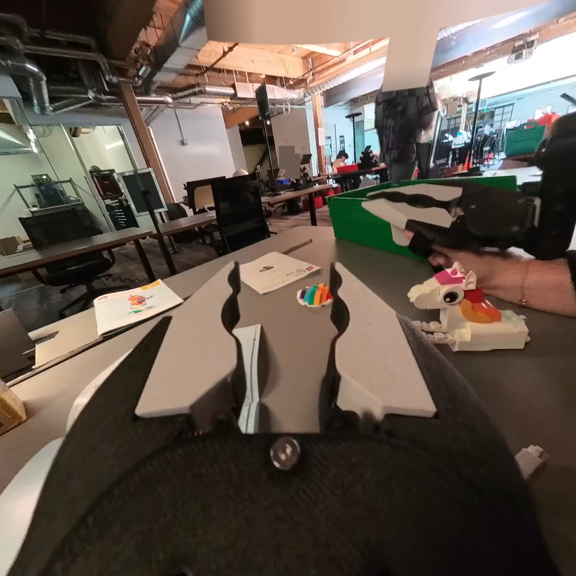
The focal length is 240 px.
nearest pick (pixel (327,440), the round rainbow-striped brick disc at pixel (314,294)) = pixel (327,440)
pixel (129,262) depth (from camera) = 13.7 ft
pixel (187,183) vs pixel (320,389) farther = pixel (187,183)
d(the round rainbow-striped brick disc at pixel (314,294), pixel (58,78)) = 19.3 ft
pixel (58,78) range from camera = 12.2 ft
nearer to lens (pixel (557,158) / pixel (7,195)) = pixel (557,158)
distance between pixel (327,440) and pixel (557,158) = 0.8 ft
